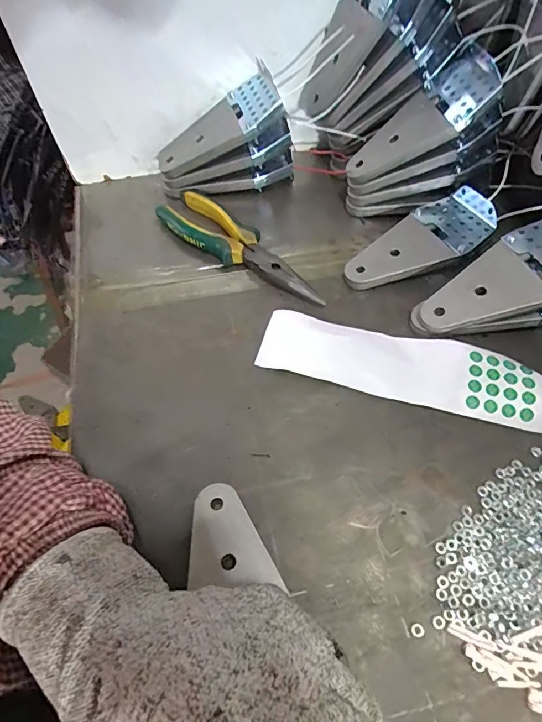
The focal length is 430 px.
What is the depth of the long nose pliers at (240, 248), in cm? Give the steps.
Opposite edges: (166, 205), (317, 305)
True size across the view ≈ 17.1 cm
Size in the image = √((317 − 166)² + (305 − 205)²) = 181 px
Distance = focal length × true size ÷ size in the image = 430 × 17.1 ÷ 181 = 40.6 cm
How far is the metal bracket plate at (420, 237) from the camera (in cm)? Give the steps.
Opposite edges: (345, 279), (494, 206)
True size across the view ≈ 15.3 cm
Size in the image = √((494 − 345)² + (279 − 206)²) = 166 px
Distance = focal length × true size ÷ size in the image = 430 × 15.3 ÷ 166 = 39.6 cm
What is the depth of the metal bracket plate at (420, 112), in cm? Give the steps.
Opposite edges: (352, 185), (490, 56)
True size across the view ≈ 17.3 cm
Size in the image = √((490 − 352)² + (185 − 56)²) = 189 px
Distance = focal length × true size ÷ size in the image = 430 × 17.3 ÷ 189 = 39.4 cm
